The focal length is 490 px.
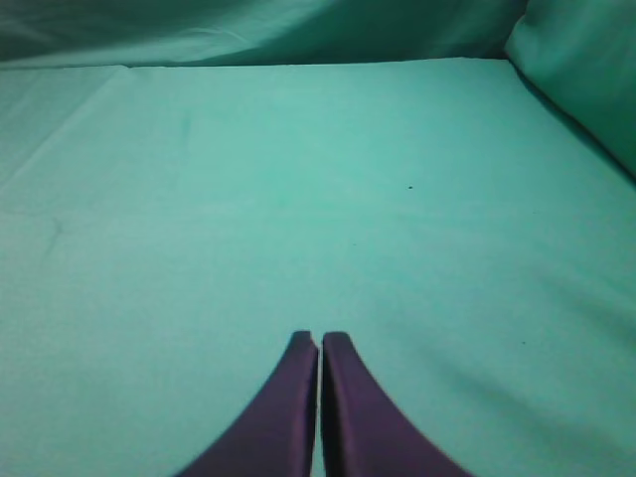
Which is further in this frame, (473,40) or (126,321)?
(473,40)

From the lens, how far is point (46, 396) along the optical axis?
0.860ft

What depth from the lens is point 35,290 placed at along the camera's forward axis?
0.33m

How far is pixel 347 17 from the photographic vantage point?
63.3 centimetres

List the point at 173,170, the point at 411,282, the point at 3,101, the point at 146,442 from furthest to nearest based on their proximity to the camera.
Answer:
the point at 3,101, the point at 173,170, the point at 411,282, the point at 146,442

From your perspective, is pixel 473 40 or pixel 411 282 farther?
pixel 473 40

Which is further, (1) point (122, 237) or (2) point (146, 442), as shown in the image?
(1) point (122, 237)

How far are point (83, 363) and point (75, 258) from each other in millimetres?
103

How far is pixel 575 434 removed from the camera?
231 mm

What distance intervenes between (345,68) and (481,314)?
431 mm

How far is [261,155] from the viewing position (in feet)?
1.53

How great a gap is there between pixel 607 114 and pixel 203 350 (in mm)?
373

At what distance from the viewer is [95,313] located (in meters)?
0.31

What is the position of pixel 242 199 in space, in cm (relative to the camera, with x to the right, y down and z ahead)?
(-6.4, -1.8, 40.6)

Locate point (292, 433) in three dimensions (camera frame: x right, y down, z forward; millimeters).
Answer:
(-4, 32, 73)

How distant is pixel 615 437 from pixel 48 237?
1.271 feet

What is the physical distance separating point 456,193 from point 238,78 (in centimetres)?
35.7

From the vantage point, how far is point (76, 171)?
0.46m

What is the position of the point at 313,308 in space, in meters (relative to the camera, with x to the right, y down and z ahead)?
(-0.004, 0.055, 0.304)

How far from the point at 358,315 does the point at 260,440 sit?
22.9 centimetres

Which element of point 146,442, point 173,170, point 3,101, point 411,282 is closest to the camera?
point 146,442

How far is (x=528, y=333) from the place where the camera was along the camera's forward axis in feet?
0.92

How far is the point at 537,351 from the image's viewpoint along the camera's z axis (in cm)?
27.0
